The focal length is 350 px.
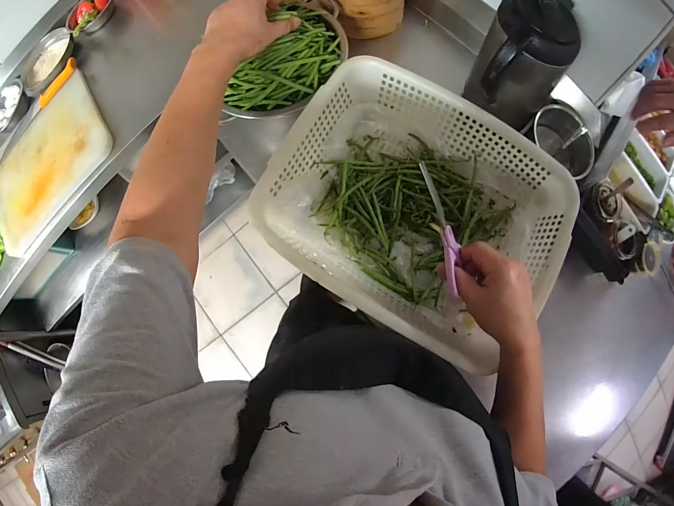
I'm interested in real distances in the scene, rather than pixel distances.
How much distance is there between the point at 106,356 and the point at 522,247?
511 millimetres

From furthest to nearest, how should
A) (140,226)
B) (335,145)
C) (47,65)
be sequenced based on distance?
(47,65) > (335,145) > (140,226)

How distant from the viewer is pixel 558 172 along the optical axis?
407mm

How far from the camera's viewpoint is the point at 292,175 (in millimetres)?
460

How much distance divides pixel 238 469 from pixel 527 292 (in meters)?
0.336

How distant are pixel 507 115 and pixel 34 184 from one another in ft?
3.065

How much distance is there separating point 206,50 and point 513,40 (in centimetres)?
35.7

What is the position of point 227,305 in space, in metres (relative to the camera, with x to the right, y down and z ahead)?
(-0.449, 0.222, 1.387)

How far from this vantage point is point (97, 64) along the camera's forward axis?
2.234 feet

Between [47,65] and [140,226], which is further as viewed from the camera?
[47,65]

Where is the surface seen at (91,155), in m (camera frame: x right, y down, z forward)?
(-0.478, -0.187, 0.541)

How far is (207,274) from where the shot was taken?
1.419 m

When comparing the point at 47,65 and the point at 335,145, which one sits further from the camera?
the point at 47,65

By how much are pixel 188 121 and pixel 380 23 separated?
0.422 m

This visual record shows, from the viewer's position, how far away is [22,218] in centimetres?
54.4

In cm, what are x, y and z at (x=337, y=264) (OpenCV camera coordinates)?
(0.0, 1.6, 48.4)

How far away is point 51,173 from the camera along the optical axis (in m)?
0.541

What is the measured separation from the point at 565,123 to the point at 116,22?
1099 millimetres

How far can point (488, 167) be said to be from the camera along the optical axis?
0.488 metres

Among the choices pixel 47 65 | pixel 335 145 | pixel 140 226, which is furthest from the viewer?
pixel 47 65

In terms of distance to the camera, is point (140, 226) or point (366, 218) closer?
point (140, 226)

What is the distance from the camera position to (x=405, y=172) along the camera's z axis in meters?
0.508

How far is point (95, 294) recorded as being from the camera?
8.38 inches
